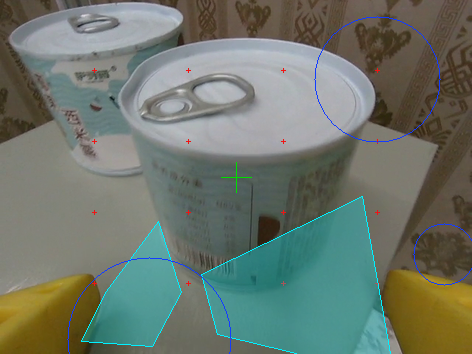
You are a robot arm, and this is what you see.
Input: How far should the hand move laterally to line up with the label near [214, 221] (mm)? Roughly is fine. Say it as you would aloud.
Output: eight millimetres to the left
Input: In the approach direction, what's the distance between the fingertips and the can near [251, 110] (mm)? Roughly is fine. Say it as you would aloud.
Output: eight millimetres
